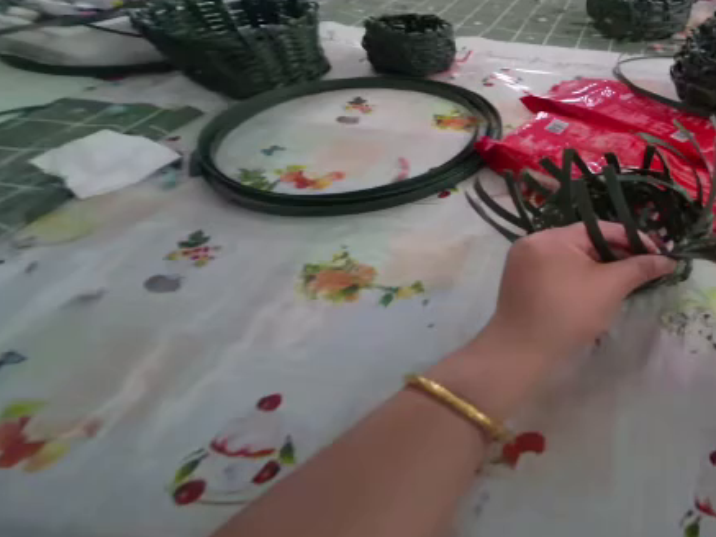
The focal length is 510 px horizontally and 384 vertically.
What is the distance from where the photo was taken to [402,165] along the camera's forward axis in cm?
49.7

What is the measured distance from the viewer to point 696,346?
311 millimetres

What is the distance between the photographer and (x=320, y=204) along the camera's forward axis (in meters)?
0.488

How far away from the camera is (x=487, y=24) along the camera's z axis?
715 mm

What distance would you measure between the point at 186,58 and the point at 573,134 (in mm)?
398

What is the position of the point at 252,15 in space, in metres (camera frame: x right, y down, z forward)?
(-0.136, -0.391, 0.648)

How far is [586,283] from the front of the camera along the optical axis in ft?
0.833

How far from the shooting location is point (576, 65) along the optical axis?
0.584 m

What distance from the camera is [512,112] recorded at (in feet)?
1.762

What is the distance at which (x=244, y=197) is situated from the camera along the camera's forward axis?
0.510 meters

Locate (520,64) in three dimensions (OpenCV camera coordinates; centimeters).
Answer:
(17.7, -33.5, 60.2)

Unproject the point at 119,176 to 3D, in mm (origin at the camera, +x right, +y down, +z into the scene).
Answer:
(-184, -108, 544)

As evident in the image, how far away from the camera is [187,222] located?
501 millimetres
